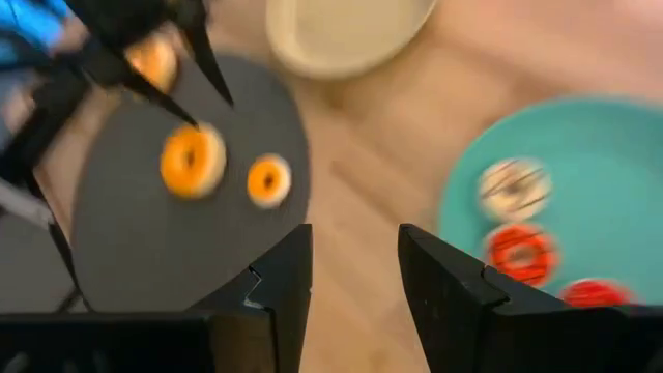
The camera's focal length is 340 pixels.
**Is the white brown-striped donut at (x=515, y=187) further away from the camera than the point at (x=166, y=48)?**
no

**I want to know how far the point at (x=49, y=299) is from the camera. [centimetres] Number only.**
45

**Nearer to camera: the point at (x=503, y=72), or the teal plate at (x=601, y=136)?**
teal plate at (x=601, y=136)

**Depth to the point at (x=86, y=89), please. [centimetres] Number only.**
52

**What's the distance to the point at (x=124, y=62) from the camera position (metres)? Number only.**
0.26

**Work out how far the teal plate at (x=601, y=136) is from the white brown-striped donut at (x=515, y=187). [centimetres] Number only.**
8

